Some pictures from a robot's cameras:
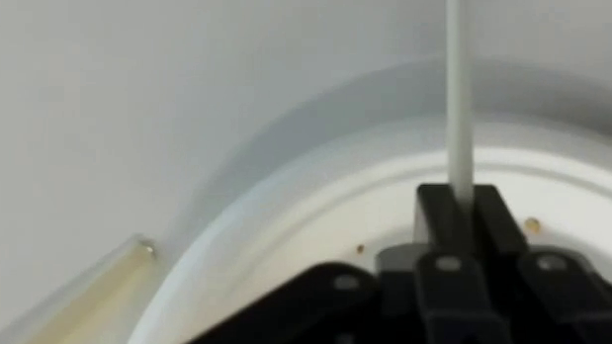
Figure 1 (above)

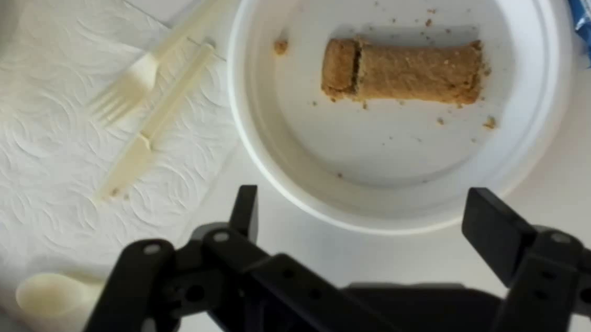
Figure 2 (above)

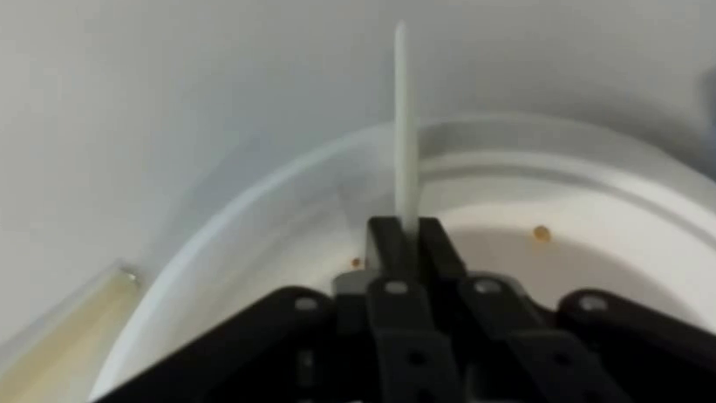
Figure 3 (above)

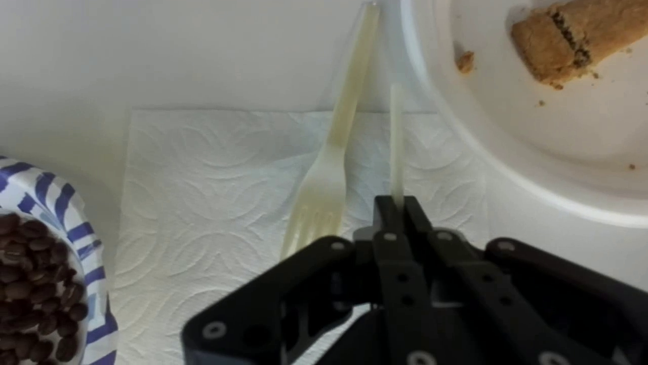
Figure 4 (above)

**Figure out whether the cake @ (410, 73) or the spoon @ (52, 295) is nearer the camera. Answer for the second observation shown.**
That would be the cake.

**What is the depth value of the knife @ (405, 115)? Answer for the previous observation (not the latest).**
Around 17.4cm.

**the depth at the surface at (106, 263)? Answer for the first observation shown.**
Estimated at 22.0cm.

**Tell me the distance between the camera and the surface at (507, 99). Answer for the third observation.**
Close to 20.1cm.

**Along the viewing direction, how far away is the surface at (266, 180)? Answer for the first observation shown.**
Somewhere near 21.5cm.

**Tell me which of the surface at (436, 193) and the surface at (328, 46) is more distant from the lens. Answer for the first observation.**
The farther one is the surface at (328, 46).

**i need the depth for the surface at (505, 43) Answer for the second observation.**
Somewhere near 25.8cm.

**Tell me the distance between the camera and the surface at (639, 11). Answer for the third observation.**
Roughly 21.6cm from the viewpoint.

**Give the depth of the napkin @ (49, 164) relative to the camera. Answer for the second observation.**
Depth: 28.7cm.

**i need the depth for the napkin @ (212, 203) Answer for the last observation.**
The napkin @ (212, 203) sits about 18.3cm away.

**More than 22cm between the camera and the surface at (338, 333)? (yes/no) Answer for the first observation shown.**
No

